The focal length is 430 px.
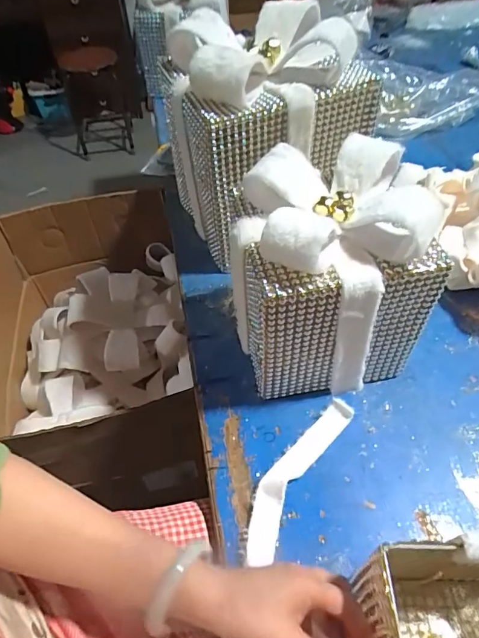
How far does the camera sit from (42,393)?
1.124 metres

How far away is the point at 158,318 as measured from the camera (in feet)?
3.653

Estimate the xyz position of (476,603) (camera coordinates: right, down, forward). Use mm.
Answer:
(231, 278, 416)

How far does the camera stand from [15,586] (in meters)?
0.382

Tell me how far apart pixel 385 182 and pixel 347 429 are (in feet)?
1.050

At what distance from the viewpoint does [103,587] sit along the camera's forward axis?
0.315 m

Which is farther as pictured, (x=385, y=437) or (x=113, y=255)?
(x=113, y=255)

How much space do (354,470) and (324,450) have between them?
41 millimetres

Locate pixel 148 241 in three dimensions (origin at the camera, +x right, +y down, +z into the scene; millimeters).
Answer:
(-285, -241, 1330)

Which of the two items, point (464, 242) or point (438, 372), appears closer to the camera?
point (438, 372)

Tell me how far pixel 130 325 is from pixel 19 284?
1.985 ft

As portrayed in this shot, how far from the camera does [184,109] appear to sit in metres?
0.662

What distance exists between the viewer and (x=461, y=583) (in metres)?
0.428

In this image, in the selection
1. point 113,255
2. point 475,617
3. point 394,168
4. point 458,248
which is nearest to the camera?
point 475,617

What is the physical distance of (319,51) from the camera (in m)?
0.705

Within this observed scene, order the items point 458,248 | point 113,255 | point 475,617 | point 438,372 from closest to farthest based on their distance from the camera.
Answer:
point 475,617 → point 438,372 → point 458,248 → point 113,255

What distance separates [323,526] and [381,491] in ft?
0.271

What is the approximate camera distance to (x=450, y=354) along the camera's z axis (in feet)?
2.080

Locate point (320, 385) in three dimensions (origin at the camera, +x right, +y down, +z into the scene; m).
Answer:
(0.109, 0.089, 0.574)

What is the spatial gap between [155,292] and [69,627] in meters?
0.932

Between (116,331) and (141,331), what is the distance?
0.240 feet

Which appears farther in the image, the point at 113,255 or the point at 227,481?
the point at 113,255

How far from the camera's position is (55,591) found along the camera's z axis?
1.278 ft
